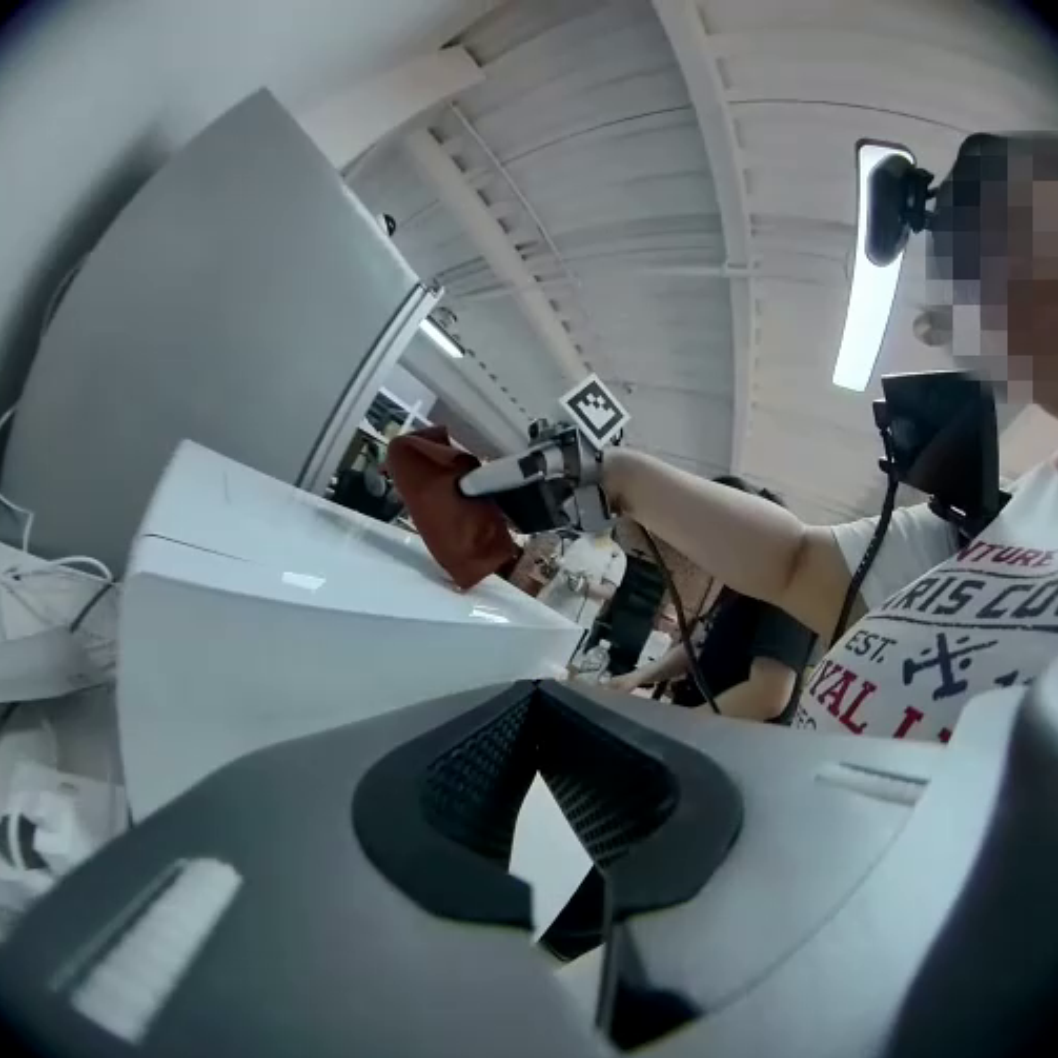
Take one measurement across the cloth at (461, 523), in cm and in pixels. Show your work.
Physical span: about 15.0 cm
Endpoints: (415, 432), (487, 575)
Span in pixels = sqrt((487 - 415)^2 + (575 - 432)^2) = 160 px
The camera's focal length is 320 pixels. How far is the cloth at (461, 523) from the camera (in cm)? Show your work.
Depth = focal length * physical span / span in pixels = 320 * 15.0 / 160 = 30.0 cm
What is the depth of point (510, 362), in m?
3.300
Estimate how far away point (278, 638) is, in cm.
11.5
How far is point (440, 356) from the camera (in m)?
3.727
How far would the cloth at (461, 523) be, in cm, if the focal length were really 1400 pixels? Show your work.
Depth = focal length * physical span / span in pixels = 1400 * 15.0 / 160 = 131.2 cm
